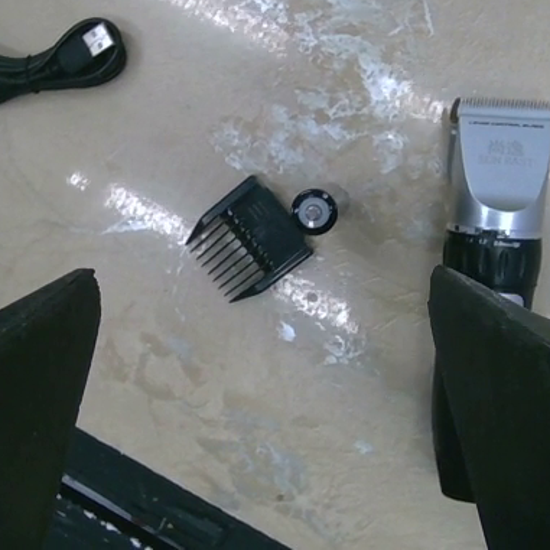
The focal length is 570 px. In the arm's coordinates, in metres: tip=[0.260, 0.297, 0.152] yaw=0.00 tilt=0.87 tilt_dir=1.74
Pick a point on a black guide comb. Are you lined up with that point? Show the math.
Black guide comb: at (249, 240)
Going straight down, the gripper lands at: (321, 240)
Gap right in the image ≈ -0.035 m
Gap up in the image ≈ 0.000 m
Image right, in the arm's axes = (cos(yaw), sin(yaw)) = (cos(0.00), sin(0.00)) = (1.000, 0.000)
Image up, in the arm's axes = (-sin(yaw), cos(yaw)) = (0.000, 1.000)
Move = gap right · image right + gap up · image up = -0.035 · (1.000, 0.000) + 0.000 · (0.000, 1.000) = (-0.035, 0.000) m
New position = tip + move = (0.260, 0.297) + (-0.035, 0.000) = (0.225, 0.297) m
Distance to move = √((-0.035)² + 0.000²) = 0.035 m
Lined up (within 0.02 m)? 0.035 ≥ 0.02, so no
